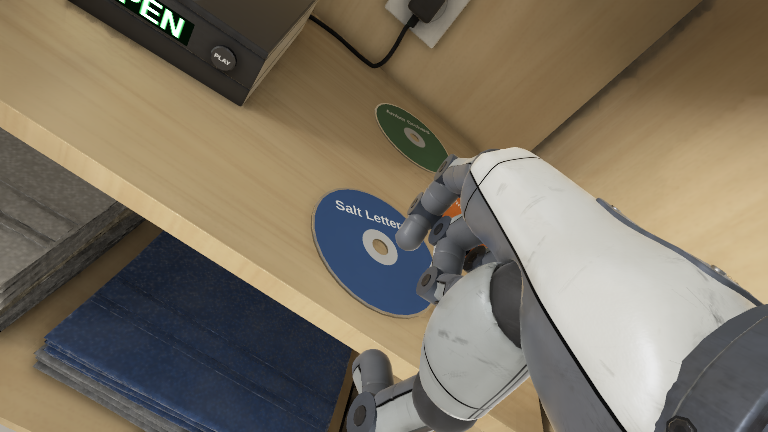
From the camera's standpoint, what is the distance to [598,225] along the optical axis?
0.089m

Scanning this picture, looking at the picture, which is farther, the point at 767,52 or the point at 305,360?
the point at 305,360

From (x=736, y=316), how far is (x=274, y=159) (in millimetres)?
278

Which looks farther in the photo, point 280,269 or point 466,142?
point 466,142

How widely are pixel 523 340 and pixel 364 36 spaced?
0.548m

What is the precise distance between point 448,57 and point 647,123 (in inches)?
10.27

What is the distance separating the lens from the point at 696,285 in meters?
0.070

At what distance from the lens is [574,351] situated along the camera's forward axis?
7.2 centimetres

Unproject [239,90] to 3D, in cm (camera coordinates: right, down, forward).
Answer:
(-11.1, -9.6, 30.1)

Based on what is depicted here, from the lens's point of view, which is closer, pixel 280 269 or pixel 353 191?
pixel 280 269

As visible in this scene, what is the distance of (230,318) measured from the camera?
0.476 m

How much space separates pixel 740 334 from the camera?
2.36 inches

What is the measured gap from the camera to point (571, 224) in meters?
0.091

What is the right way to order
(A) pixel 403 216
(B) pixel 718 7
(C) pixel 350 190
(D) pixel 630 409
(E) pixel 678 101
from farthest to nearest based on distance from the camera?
(B) pixel 718 7, (E) pixel 678 101, (A) pixel 403 216, (C) pixel 350 190, (D) pixel 630 409

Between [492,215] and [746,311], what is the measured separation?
5.9cm

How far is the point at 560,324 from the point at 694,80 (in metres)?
0.467

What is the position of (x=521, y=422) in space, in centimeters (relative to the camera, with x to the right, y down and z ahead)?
(9.8, 14.8, 28.1)

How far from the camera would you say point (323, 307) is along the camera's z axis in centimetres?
23.7

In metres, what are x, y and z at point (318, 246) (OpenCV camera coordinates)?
(-0.044, 0.021, 0.264)

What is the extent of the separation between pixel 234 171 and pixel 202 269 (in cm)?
28.3

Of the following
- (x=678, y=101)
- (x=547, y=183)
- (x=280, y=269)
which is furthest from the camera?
(x=678, y=101)

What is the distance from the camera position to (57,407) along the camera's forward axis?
399 millimetres

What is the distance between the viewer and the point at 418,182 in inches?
16.46
